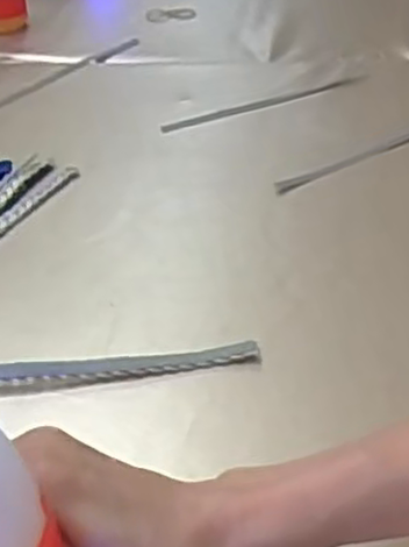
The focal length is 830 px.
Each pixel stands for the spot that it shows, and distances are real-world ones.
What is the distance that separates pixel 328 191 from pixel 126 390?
23.6cm

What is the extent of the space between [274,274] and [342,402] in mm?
119

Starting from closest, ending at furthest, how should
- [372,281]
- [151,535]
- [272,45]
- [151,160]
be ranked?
[151,535] < [372,281] < [151,160] < [272,45]

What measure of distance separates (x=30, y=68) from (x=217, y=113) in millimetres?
206

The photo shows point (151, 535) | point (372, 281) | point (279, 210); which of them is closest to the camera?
point (151, 535)

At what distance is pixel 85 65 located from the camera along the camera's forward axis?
2.641ft

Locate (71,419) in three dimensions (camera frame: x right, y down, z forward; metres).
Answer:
(-0.072, 0.079, 0.446)

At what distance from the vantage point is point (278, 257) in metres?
0.55

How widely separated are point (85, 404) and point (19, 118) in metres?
0.35

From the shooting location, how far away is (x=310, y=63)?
78.0 centimetres

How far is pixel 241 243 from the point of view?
1.862 feet

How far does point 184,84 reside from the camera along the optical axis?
29.83 inches

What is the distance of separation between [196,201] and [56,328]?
0.525 ft

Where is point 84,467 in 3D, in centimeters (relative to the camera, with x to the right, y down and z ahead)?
(-4.2, 6.6, 28.1)

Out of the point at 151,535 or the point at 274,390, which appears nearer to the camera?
the point at 151,535

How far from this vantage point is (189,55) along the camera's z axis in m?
0.81

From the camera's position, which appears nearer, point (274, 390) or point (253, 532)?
point (253, 532)

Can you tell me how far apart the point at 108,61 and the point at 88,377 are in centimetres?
42.8

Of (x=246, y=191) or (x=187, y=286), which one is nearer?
(x=187, y=286)

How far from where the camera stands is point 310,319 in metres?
0.51

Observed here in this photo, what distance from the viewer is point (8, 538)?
0.23 m

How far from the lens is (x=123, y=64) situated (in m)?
0.80

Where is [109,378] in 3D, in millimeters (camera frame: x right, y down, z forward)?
(-53, 59, 465)
